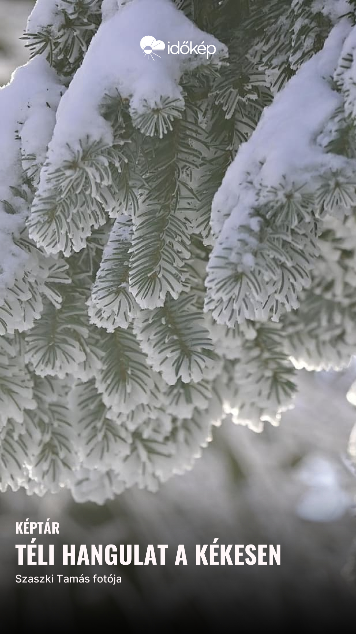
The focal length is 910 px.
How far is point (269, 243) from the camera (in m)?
0.682
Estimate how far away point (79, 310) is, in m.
0.898
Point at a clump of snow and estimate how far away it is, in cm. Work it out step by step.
Pixel: (283, 139)
Edge pixels: (218, 234), (349, 24)
Apparent size = √((349 - 218)² + (234 - 24)²) = 248 px
Real size ≈ 19.0 cm
Distance = focal length · real size / apparent size = 910 · 19.0 / 248 = 69.7 cm
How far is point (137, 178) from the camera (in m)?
0.776
